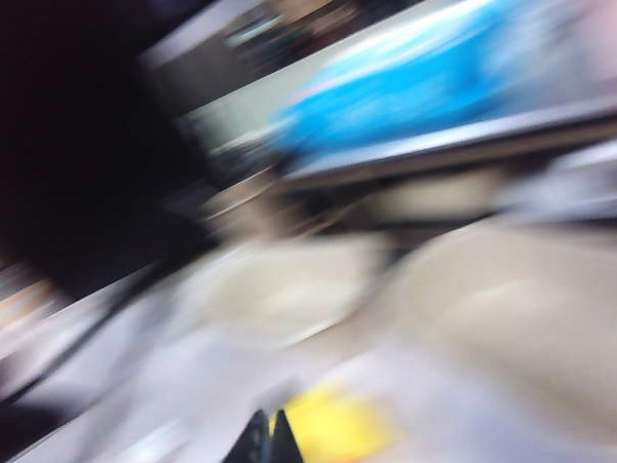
In camera coordinates, the spot at pixel <608, 115> has a depth of 24 centimetres.
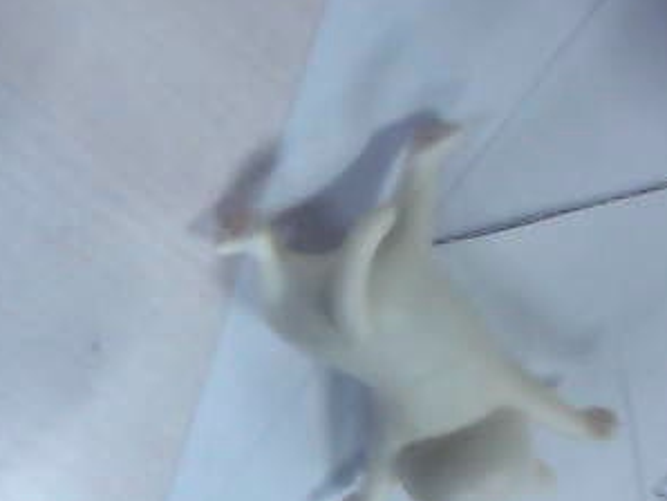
In camera coordinates, the spot at pixel <70, 231> has a depth of 14 centimetres.
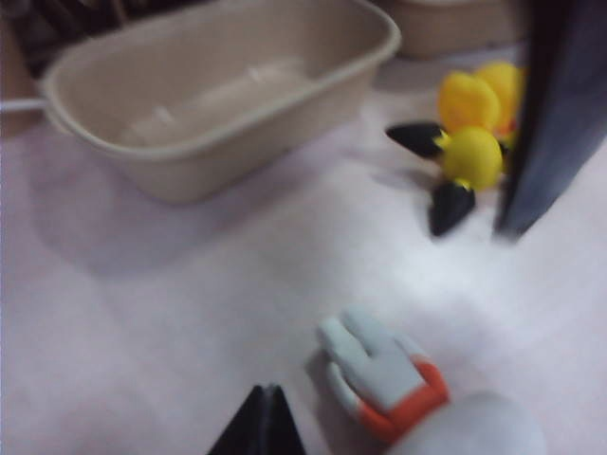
In camera coordinates, the spot at pixel <305, 237> has a depth of 21 centimetres.
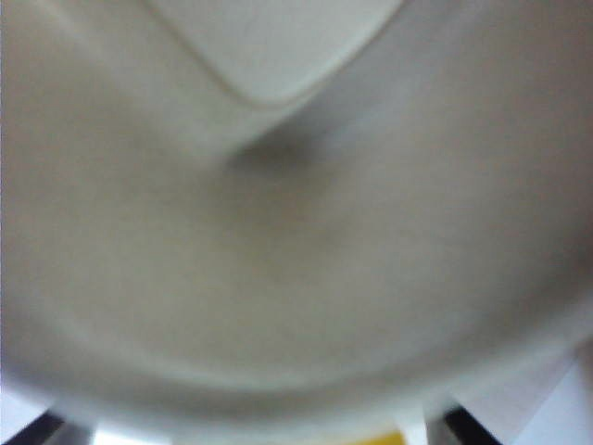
In camera coordinates, the spot at pixel <548, 389> has a depth of 12 centimetres.
